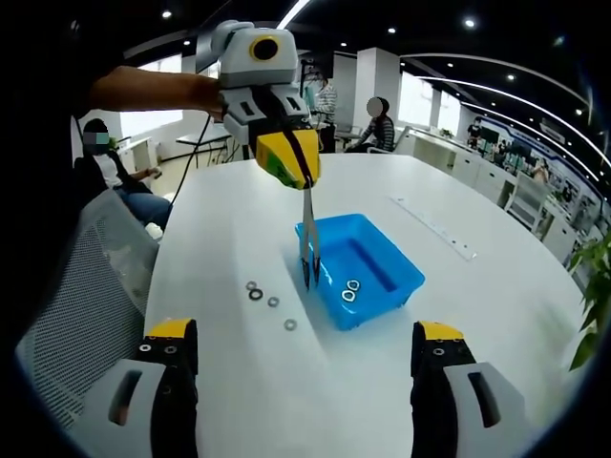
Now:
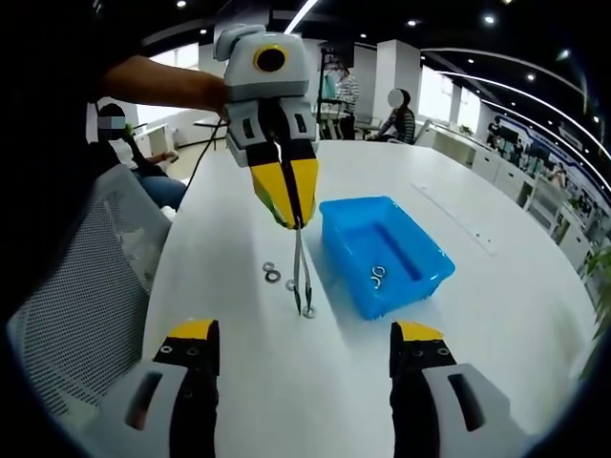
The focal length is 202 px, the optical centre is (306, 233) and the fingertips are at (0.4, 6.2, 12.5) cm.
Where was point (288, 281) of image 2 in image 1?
[270, 299]
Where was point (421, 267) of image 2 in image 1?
[394, 279]
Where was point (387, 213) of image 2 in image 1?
[360, 229]
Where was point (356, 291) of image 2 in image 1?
[332, 305]
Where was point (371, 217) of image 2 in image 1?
[346, 233]
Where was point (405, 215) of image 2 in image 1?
[377, 230]
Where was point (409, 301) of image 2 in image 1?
[383, 310]
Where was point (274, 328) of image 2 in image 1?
[258, 341]
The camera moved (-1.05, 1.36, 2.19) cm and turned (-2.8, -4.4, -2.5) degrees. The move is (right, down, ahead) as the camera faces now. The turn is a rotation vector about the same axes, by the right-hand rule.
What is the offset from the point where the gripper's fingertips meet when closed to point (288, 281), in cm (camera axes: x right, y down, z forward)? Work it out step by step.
Match in image 1: (270, 299)
Lens distortion: small
Corrected for the turn = (270, 299) rotated by (2.8, 4.4, 2.5) degrees = (284, 286)
Shift in y = 286 - 281 = 5 px, too small to triangulate
Depth by eye: about 24.0 cm
Right of the camera: about -2.2 cm
Down from the camera: about 6.0 cm
From the fingertips = (right, down, depth) - fingertips = (-2.2, 6.0, 24.0) - (0.4, 6.2, 12.5) = (-2.6, -0.2, 11.5) cm
Between the fingers? no
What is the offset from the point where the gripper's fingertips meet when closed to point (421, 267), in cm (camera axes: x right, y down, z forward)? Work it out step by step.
Match in image 1: (394, 279)
Lens distortion: too large to triangulate
Depth by eye: about 24.1 cm
Right of the camera: about 15.7 cm
Down from the camera: about 4.7 cm
From the fingertips = (right, down, depth) - fingertips = (15.7, 4.7, 24.1) - (0.4, 6.2, 12.5) = (15.3, -1.5, 11.6) cm
Between the fingers? no
